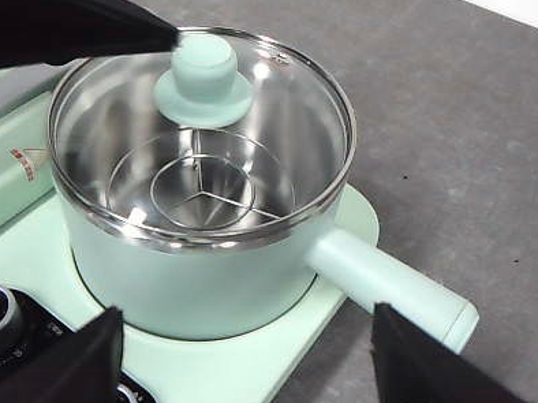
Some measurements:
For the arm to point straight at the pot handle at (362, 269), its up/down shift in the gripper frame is 7.6 centimeters down.
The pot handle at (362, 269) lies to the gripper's right.
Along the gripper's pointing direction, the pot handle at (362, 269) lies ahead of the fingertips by 15.5 centimeters.
